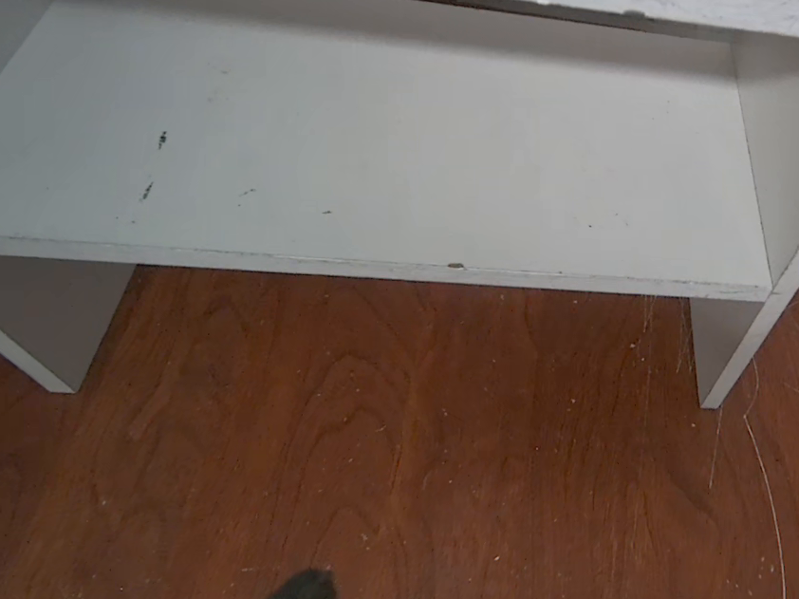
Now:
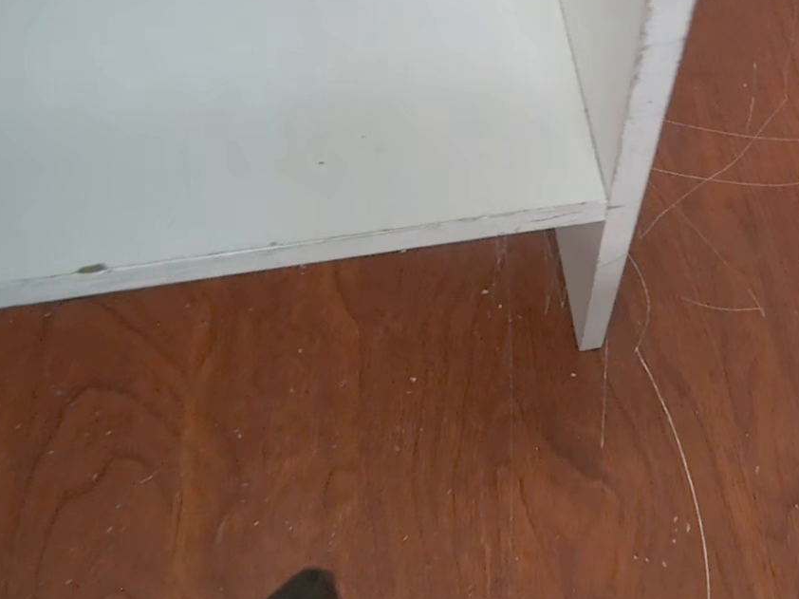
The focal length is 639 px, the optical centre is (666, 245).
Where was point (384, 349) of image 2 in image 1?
[555, 373]
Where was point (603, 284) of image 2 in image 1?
[741, 356]
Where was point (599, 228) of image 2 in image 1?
[758, 308]
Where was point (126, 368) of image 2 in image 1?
[375, 346]
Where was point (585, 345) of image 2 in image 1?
[705, 404]
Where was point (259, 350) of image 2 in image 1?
[467, 353]
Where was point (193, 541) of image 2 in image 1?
[406, 483]
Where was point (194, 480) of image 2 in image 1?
[411, 439]
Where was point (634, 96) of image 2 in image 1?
out of view
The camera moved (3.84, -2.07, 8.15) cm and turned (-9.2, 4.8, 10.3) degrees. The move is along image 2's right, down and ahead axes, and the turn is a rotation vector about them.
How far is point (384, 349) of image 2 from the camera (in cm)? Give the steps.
Same point in image 1: (555, 373)
Lens distortion: small, but non-square pixels can throw off triangulation
Estimated depth ≈ 28.0 cm
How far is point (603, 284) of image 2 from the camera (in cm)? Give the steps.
Same point in image 1: (741, 356)
Lens distortion: small
Corrected for the turn = (741, 356) rotated by (9.2, -4.8, -10.3) degrees = (696, 242)
Parallax in x = 696 - 603 = 93 px
Pixels from centre = 696 - 666 = 30 px
Depth = (focal length × move right - pixels from centre × move ahead) / parallax = (639 × 3.84 - 30 × 8.15) / 93 = (2453.76 - 244.5) / 93 = 2209.26 / 93 = 23.8 cm
